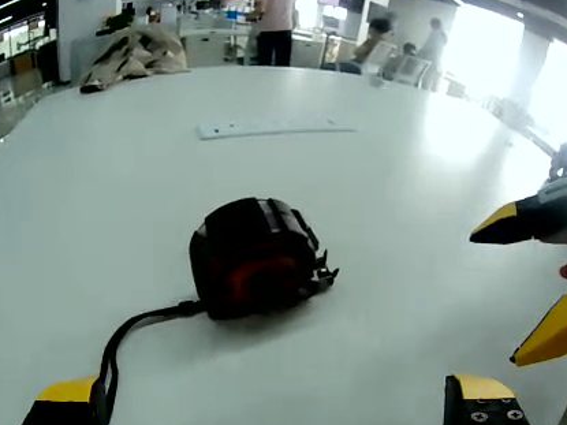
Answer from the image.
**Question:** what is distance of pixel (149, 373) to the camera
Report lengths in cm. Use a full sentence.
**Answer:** The range from the camera to pixel (149, 373) is 16.3 cm.

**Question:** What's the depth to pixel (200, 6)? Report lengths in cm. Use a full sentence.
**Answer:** Pixel (200, 6) lies at roughly 429.0 cm from the camera.

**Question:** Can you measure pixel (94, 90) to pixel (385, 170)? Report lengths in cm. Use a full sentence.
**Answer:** The segment joining pixel (94, 90) and pixel (385, 170) has a length of 78.0 cm.

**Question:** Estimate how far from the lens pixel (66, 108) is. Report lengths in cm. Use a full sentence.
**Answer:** Measured from the camera, pixel (66, 108) is 54.7 cm away.

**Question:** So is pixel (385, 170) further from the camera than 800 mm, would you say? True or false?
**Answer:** False.

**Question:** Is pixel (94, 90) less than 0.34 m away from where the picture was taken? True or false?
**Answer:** False.

